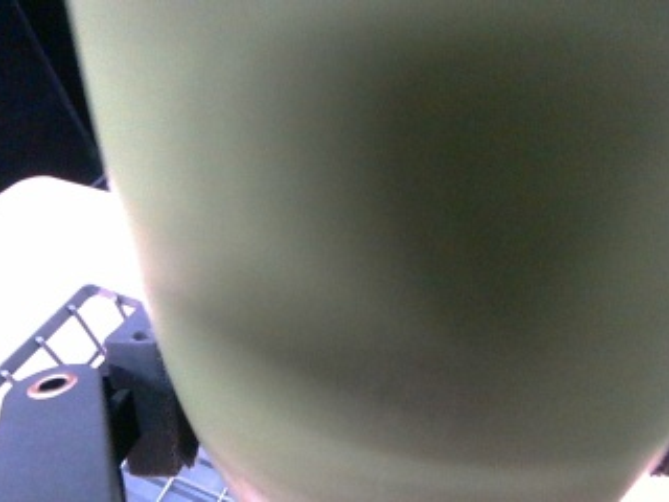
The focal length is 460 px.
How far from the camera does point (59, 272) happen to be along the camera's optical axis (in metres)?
0.40

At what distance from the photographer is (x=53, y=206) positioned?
46.2cm

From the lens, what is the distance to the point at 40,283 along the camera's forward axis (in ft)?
1.28

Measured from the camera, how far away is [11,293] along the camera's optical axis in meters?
0.38

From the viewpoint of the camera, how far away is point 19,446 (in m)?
0.06

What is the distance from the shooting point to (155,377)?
2.94 inches

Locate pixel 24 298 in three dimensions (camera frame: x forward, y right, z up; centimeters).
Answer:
(37.8, -24.8, -3.8)

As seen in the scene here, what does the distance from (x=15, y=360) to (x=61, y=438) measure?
0.19m

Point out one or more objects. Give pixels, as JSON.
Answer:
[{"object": "bottle", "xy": [444, 241]}]

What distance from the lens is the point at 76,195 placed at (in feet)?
1.55

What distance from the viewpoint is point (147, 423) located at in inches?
3.06

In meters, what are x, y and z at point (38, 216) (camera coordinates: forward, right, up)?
(0.451, -0.282, 0.033)
